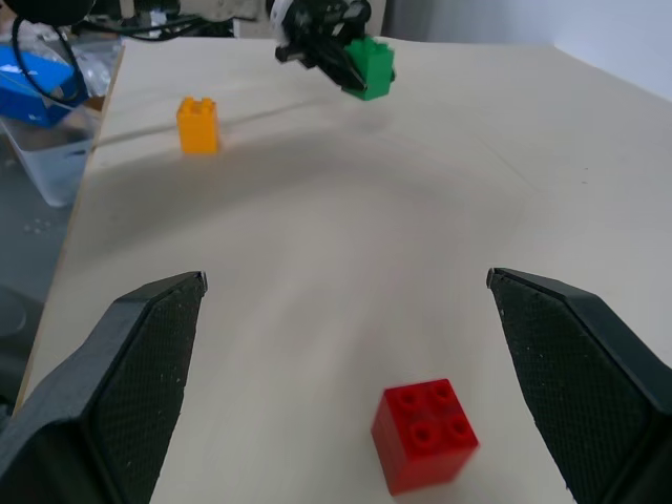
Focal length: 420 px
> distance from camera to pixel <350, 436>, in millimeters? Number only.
193
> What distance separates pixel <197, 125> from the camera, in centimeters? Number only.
35.6
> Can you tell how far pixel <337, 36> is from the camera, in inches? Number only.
15.0
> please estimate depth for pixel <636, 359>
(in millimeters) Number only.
61
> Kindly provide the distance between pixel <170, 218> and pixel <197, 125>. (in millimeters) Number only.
101
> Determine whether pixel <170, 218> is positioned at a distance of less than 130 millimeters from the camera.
no
